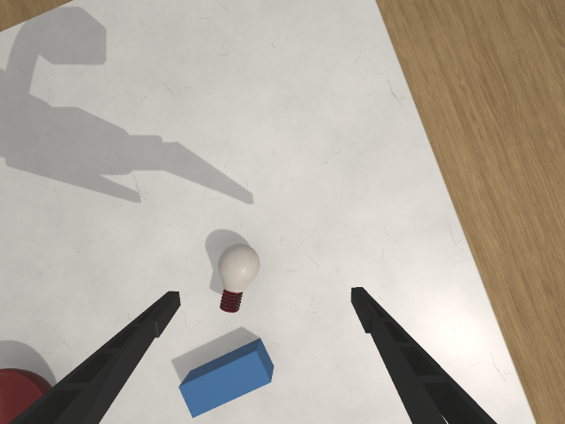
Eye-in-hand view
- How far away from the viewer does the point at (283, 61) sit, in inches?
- 9.1 in
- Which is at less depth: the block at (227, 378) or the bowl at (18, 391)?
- the block
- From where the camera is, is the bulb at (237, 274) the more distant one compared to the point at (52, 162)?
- no
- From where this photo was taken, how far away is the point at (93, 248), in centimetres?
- 24.0 cm
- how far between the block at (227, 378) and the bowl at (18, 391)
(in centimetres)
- 21.0 cm
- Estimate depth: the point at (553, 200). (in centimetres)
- 102.2 cm
